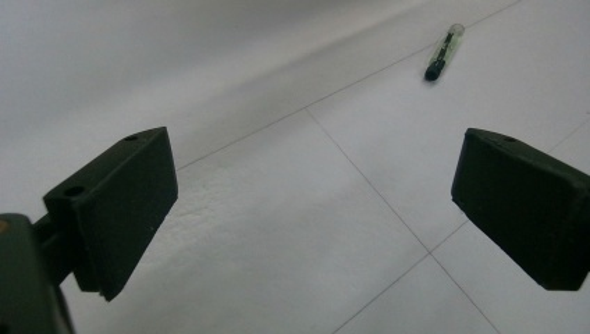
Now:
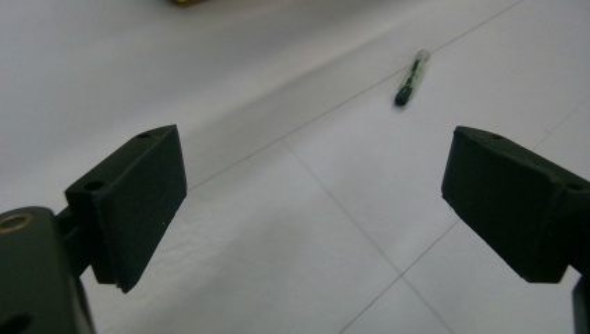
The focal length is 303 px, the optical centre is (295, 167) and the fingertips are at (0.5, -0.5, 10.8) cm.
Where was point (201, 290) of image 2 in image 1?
[217, 256]
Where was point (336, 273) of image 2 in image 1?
[360, 247]
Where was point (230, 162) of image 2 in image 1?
[250, 129]
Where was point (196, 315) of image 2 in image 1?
[212, 281]
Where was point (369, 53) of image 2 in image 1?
[399, 26]
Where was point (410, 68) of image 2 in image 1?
[442, 42]
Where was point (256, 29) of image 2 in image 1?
out of view
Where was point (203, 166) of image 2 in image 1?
[222, 132]
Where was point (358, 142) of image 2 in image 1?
[386, 115]
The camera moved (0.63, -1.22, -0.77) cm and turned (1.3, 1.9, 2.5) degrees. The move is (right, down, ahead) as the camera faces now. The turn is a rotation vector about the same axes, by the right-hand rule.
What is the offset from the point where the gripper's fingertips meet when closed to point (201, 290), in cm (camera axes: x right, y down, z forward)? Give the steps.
Same point in image 1: (217, 256)
Lens distortion: small
With the camera's turn undone = (217, 256) rotated by (-1.3, -1.9, -2.5) degrees = (210, 268)
Shift in y = 268 - 290 = -22 px
Pixels from centre = 268 - 167 = 101 px
Depth = (focal length * move down - pixels from centre * move ahead) / shift = (303 * (-1.22) - 101 * (-0.77)) / (-22) = (-369.66 - (-77.77)) / (-22) = -291.89 / (-22) = 13.3 cm
Right of the camera = (x - centre x) * depth / focal length = (201 - 295) * 13.3 / 303 = -4.1 cm
Down from the camera = (y - centre y) * depth / focal length = (290 - 167) * 13.3 / 303 = 5.4 cm
Offset = (right, down, depth) - fingertips = (-4.1, 5.4, 13.3) - (0.5, -0.5, 10.8) = (-4.6, 5.9, 2.5) cm
Is that point where the fingertips would close? no
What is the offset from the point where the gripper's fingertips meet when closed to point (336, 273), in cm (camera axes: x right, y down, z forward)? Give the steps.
Same point in image 1: (360, 247)
Lens distortion: small
With the camera's turn undone = (360, 247) rotated by (-1.3, -1.9, -2.5) degrees = (353, 251)
Shift in y = 251 - 273 = -22 px
Pixels from centre = 251 - 167 = 84 px
Depth = (focal length * move down - pixels from centre * move ahead) / shift = (303 * (-1.22) - 84 * (-0.77)) / (-22) = (-369.66 - (-64.68)) / (-22) = -304.98 / (-22) = 13.9 cm
Right of the camera = (x - centre x) * depth / focal length = (336 - 295) * 13.9 / 303 = 1.9 cm
Down from the camera = (y - centre y) * depth / focal length = (273 - 167) * 13.9 / 303 = 4.9 cm
Offset = (right, down, depth) - fingertips = (1.9, 4.9, 13.9) - (0.5, -0.5, 10.8) = (1.4, 5.4, 3.1) cm
Is that point where the fingertips would close? no
